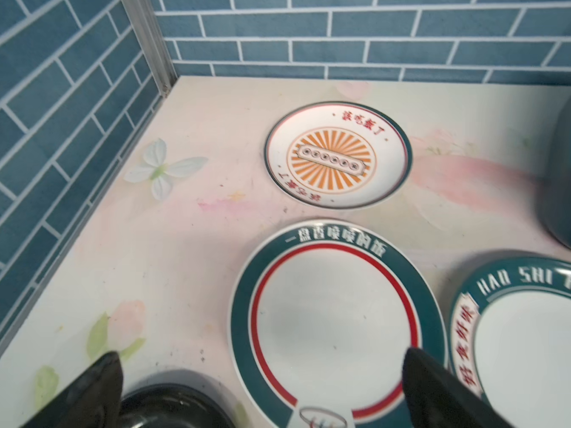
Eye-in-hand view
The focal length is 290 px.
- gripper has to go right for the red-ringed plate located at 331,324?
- Yes
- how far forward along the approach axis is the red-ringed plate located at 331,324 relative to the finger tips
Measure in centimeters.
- 12.5 cm
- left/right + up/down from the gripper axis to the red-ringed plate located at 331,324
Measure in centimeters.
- Right 6.8 cm and down 12.9 cm
